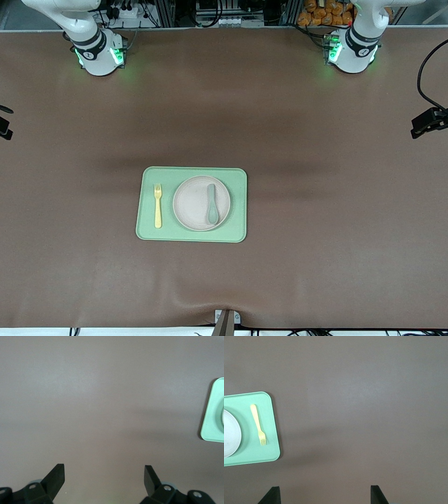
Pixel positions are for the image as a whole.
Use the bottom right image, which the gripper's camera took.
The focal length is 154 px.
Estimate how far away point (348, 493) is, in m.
0.623
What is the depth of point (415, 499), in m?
0.627
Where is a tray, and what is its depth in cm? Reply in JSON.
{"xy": [271, 443], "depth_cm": 59.3}
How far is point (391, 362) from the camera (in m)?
0.552
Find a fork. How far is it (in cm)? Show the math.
Position in the image: (258, 424)
Opposite edges: (252, 404), (264, 444)
Apparent size = √((264 − 252)² + (444 − 404)²) = 42 px
Actual size ≈ 15.9 cm
Distance = focal length × actual size ÷ apparent size = 154 × 15.9 ÷ 42 = 58.3 cm
